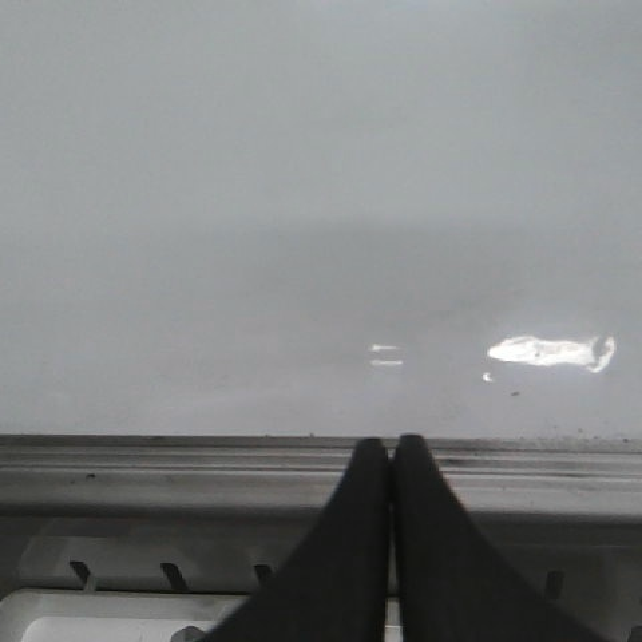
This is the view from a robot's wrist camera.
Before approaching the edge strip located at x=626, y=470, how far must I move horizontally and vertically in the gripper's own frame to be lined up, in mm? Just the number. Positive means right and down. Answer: [+59, +25]
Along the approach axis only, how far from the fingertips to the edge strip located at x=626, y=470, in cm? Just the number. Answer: 4.0
